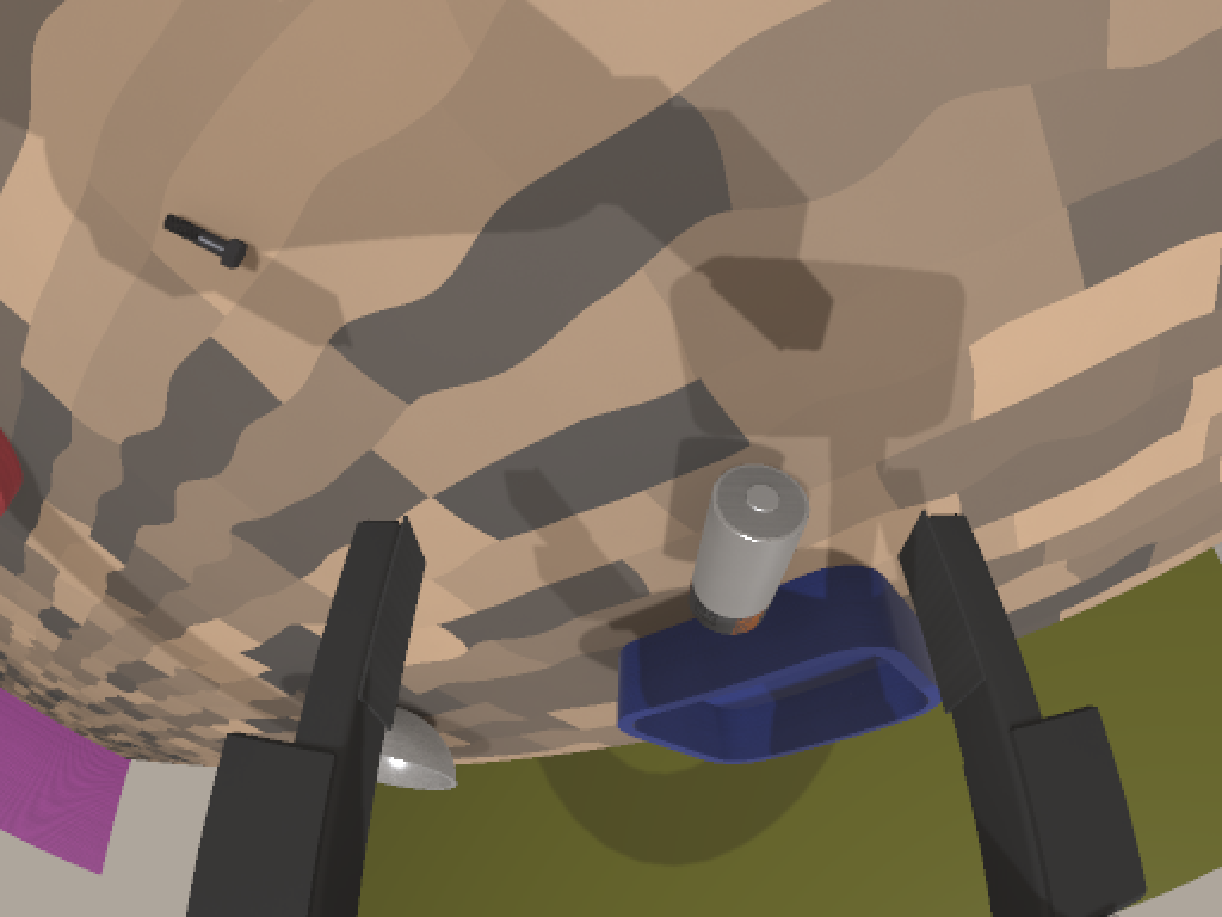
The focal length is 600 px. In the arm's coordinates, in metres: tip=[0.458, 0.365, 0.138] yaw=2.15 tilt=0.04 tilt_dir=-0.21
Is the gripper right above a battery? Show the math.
Battery: at (745, 545)
Where the gripper would land: (664, 383)
Gap right in the image ≈ 0.021 m
Gap up in the image ≈ -0.030 m
Image right, in the arm's axes = (cos(yaw), sin(yaw)) = (cos(2.15), sin(2.15)) = (-0.547, 0.837)
Image up, in the arm's axes = (-sin(yaw), cos(yaw)) = (-0.837, -0.547)
Move = gap right × image right + gap up × image up = 0.021 × (-0.547, 0.837) + (-0.030) × (-0.837, -0.547) = (0.014, 0.034) m
Goal = tip + move = (0.458, 0.365) + (0.014, 0.034) = (0.472, 0.399) m
Length of the move = √(0.014² + 0.034²) = 0.037 m
Lined up (within 0.02 m)? 0.037 ≥ 0.02, so no
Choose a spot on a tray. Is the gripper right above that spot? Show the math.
Tray: at (776, 648)
Where the gripper would land: (664, 383)
Gap right in the image ≈ 0.042 m
Gap up in the image ≈ -0.092 m
Image right, in the arm's axes = (cos(yaw), sin(yaw)) = (cos(2.15), sin(2.15)) = (-0.547, 0.837)
Image up, in the arm's axes = (-sin(yaw), cos(yaw)) = (-0.837, -0.547)
Move = gap right × image right + gap up × image up = 0.042 × (-0.547, 0.837) + (-0.092) × (-0.837, -0.547) = (0.054, 0.085) m
Goal = tip + move = (0.458, 0.365) + (0.054, 0.085) = (0.512, 0.450) m
Length of the move = √(0.054² + 0.085²) = 0.101 m
Lined up (within 0.02 m)? 0.101 ≥ 0.02, so no
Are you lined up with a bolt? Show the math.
Bolt: at (208, 239)
Where the gripper would land: (664, 383)
Gap right in the image ≈ -0.101 m
Gap up in the image ≈ 0.047 m
Image right, in the arm's axes = (cos(yaw), sin(yaw)) = (cos(2.15), sin(2.15)) = (-0.547, 0.837)
Image up, in the arm's axes = (-sin(yaw), cos(yaw)) = (-0.837, -0.547)
Move = gap right × image right + gap up × image up = -0.101 × (-0.547, 0.837) + 0.047 × (-0.837, -0.547) = (0.016, -0.110) m
Goal = tip + move = (0.458, 0.365) + (0.016, -0.110) = (0.474, 0.255) m
Length of the move = √(0.016² + (-0.110)²) = 0.111 m
Lined up (within 0.02 m)? 0.111 ≥ 0.02, so no
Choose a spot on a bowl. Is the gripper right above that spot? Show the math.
Bowl: at (416, 748)
Where the gripper would land: (664, 383)
Gap right in the image ≈ -0.122 m
Gap up in the image ≈ -0.230 m
Image right, in the arm's axes = (cos(yaw), sin(yaw)) = (cos(2.15), sin(2.15)) = (-0.547, 0.837)
Image up, in the arm's axes = (-sin(yaw), cos(yaw)) = (-0.837, -0.547)
Move = gap right × image right + gap up × image up = -0.122 × (-0.547, 0.837) + (-0.230) × (-0.837, -0.547) = (0.259, 0.024) m
Goal = tip + move = (0.458, 0.365) + (0.259, 0.024) = (0.717, 0.389) m
Length of the move = √(0.259² + 0.024²) = 0.260 m
Lined up (within 0.02 m)? 0.260 ≥ 0.02, so no
